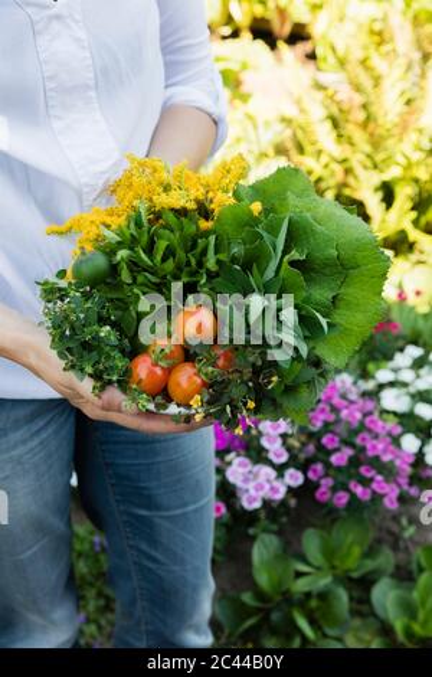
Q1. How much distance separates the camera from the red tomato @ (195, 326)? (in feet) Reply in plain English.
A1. 4.6 ft, roughly.

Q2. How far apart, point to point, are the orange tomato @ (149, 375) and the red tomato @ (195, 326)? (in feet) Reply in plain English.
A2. Looks like 0.3 ft.

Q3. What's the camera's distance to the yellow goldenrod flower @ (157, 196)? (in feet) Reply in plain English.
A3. Somewhere near 4.8 ft.

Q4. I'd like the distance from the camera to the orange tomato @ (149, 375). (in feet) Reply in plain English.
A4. About 4.7 ft.

